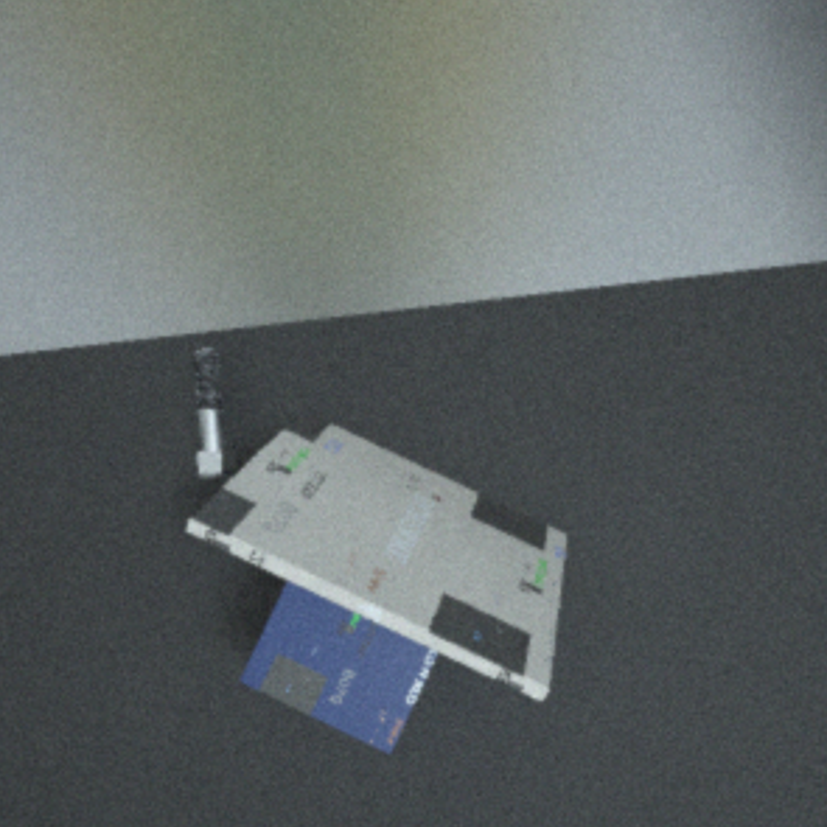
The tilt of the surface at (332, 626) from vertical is 90°.
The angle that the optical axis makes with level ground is 80°.
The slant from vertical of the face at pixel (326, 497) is 31°.
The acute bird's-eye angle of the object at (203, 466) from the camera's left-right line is 85°.
